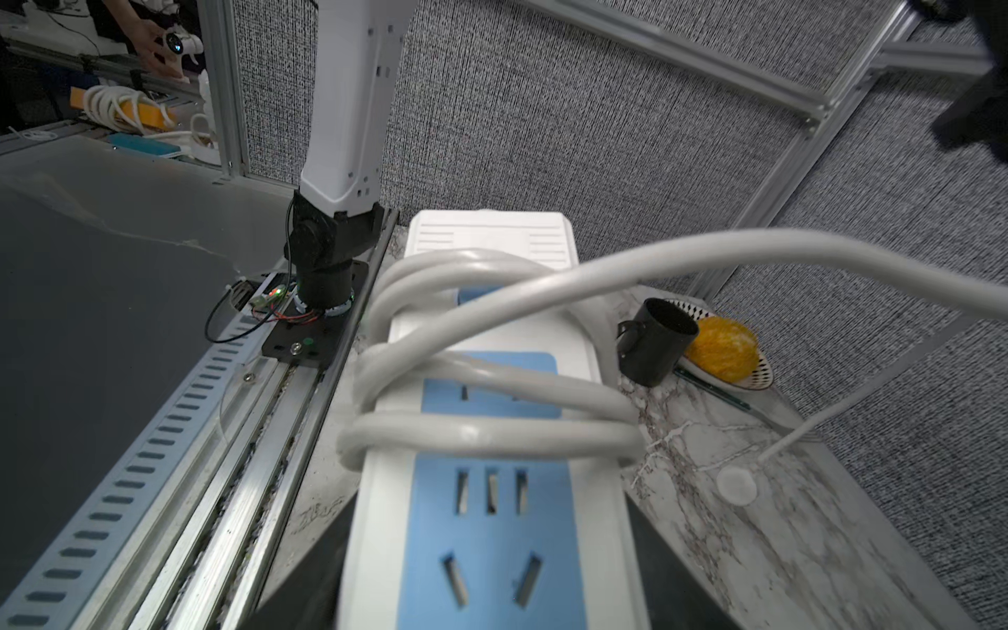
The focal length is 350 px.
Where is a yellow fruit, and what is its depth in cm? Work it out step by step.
Pixel: (722, 353)
Edges: (714, 375), (736, 321)
Apparent size = sqrt((736 - 714)^2 + (375 - 321)^2) = 58 px
Physical size: about 9.6 cm
Distance from the camera = focal length * physical size / apparent size = 350 * 9.6 / 58 = 57.9 cm
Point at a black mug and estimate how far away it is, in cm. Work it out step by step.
Pixel: (656, 335)
Edges: (625, 320), (677, 360)
Apparent size = sqrt((677 - 625)^2 + (360 - 320)^2) = 66 px
Physical size: about 9.1 cm
Distance from the camera = focal length * physical size / apparent size = 350 * 9.1 / 66 = 48.3 cm
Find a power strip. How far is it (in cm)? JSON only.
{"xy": [529, 560], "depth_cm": 6.1}
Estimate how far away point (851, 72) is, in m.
0.62
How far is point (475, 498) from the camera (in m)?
0.07
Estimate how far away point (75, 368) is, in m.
0.32
